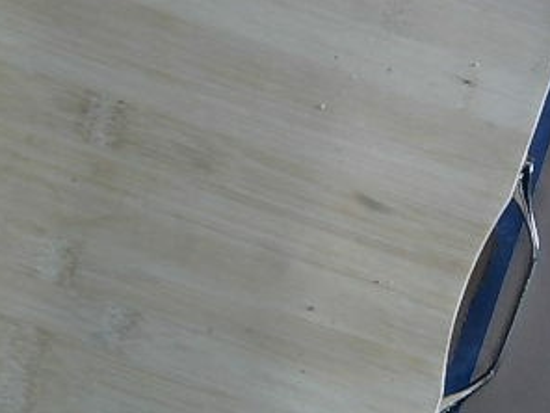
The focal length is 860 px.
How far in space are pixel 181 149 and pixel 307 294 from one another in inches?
2.94

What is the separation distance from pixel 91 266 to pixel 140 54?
8.5cm

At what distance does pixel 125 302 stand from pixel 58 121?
75 mm

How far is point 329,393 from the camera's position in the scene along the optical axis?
345 millimetres

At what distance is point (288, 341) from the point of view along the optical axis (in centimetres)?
34.4

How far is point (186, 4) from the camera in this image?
33.2cm

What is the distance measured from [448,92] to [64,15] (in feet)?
0.50

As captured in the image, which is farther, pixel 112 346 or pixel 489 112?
pixel 112 346

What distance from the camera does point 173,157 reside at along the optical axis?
0.34 metres

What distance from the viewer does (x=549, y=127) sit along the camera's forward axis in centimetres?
32.7

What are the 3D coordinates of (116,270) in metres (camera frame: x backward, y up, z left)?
(-0.350, -0.024, 0.061)

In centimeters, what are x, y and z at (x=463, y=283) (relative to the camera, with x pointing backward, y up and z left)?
(-33.2, -3.0, -7.3)

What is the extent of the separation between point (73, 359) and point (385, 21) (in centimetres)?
18.1

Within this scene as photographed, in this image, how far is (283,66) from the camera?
12.96 inches

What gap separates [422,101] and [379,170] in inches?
1.23

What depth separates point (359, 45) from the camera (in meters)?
0.32

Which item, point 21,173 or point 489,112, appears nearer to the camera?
point 489,112

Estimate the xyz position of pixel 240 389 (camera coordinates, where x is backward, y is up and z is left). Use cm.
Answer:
(-35.0, -7.1, 1.3)

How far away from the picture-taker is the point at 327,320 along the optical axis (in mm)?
341

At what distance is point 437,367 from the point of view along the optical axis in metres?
0.34
